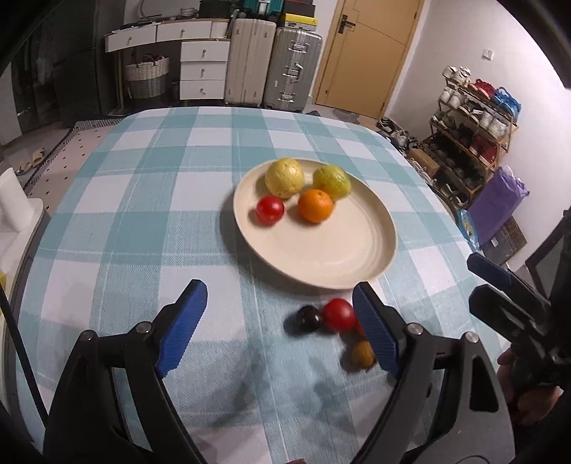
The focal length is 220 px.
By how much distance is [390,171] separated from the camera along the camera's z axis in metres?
0.410

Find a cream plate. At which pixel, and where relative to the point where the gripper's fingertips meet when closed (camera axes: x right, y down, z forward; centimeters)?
(342,257), offset (6.9, 0.2, 10.4)

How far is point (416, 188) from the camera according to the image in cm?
39.5

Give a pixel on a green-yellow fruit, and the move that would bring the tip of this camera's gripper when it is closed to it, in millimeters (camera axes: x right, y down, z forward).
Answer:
[331, 181], offset (63, -86, 125)

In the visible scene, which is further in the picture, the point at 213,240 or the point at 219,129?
the point at 219,129

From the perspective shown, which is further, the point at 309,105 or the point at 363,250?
the point at 309,105

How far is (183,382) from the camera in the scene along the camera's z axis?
0.124m

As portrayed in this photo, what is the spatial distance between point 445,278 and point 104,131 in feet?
6.327

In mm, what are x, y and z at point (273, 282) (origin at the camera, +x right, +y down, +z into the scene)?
(-6, 55, 202)

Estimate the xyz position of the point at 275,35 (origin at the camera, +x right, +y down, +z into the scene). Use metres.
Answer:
(-0.033, -1.360, 1.148)

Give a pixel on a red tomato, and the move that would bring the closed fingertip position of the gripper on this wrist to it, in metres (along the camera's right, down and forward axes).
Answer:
(269,209), offset (-0.010, -0.050, 0.095)

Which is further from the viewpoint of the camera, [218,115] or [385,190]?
[218,115]

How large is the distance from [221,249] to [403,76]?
9.504ft

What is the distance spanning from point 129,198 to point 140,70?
157.6 cm

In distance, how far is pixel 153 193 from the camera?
0.242m

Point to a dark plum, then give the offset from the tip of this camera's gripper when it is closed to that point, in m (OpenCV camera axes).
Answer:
(308, 317), offset (0.023, 0.039, 0.032)

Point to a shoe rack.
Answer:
(470, 131)

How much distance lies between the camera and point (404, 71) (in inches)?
71.95

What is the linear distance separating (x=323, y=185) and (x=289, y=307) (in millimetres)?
148

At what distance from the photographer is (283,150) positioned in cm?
36.7

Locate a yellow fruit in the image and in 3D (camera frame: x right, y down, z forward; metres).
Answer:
[284,177], at (0.005, -0.053, 0.244)

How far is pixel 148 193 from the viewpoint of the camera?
0.792ft

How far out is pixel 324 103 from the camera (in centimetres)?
214.1
